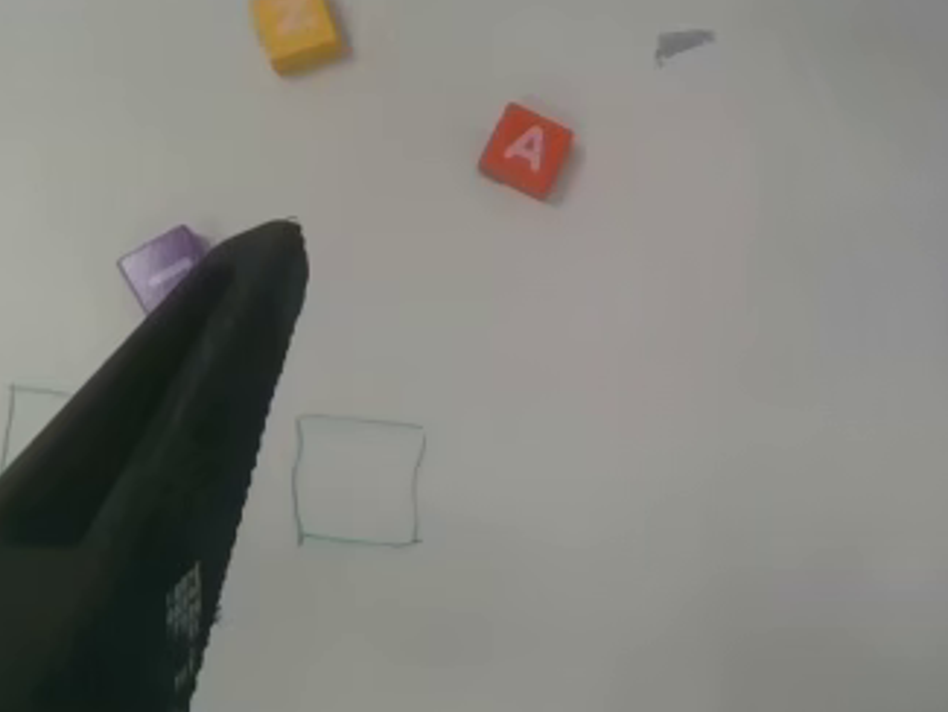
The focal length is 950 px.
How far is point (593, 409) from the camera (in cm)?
39.0
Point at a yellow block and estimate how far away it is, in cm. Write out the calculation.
Pixel: (290, 16)
Opposite edges: (260, 42), (330, 13)
Size in pixels = √((330 - 260)² + (42 - 13)²) = 76 px
Real size ≈ 3.1 cm
Depth = focal length × real size / size in pixels = 950 × 3.1 / 76 = 38.8 cm
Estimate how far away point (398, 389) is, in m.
0.383
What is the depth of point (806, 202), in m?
0.418
